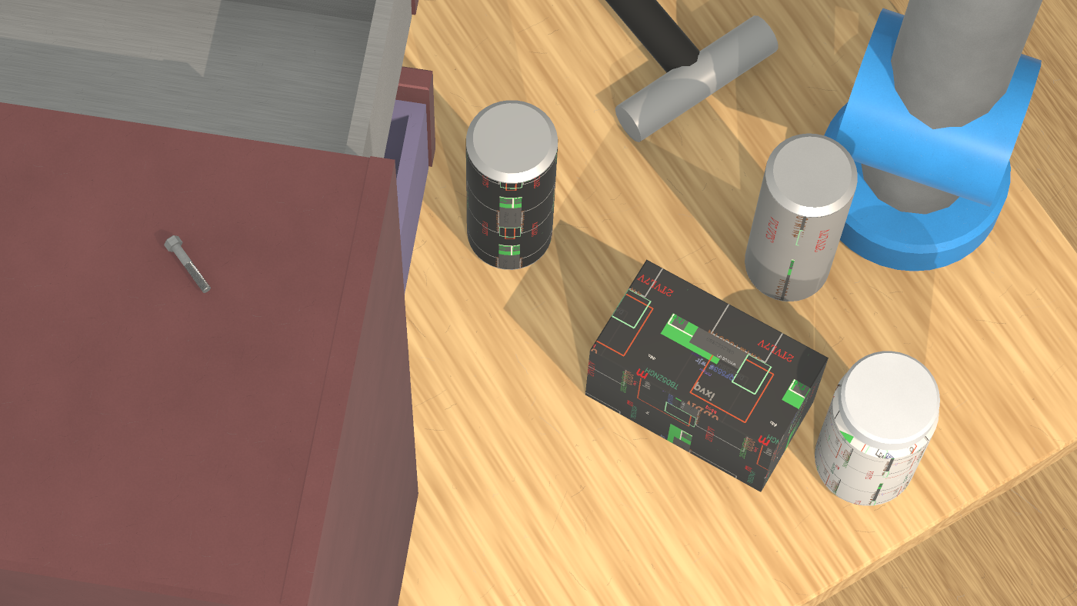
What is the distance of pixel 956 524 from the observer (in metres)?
2.229

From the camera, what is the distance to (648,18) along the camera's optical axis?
164.1 centimetres

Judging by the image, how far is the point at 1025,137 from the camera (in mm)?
2373

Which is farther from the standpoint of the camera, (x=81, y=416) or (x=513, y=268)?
(x=513, y=268)

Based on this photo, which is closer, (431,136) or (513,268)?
(431,136)

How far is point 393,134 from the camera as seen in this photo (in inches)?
56.58

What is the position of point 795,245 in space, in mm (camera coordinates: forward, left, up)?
(1514, -150, 34)

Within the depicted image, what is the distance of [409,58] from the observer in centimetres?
165.5

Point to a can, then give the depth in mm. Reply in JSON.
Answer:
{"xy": [800, 216], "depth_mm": 1476}

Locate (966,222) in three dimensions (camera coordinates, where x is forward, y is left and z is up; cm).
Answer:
(158.0, -26.2, 4.9)

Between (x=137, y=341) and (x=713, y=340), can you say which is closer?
(x=137, y=341)

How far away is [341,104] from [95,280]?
0.200m

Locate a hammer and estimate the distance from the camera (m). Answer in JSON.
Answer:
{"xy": [684, 64], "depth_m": 1.629}

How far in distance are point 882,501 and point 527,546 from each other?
0.697 feet

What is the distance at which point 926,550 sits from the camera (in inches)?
87.37

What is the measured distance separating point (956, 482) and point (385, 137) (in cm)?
48.9

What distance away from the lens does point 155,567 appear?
104.7 centimetres

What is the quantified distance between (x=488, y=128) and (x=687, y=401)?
194 millimetres

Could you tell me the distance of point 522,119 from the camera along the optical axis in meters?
1.490
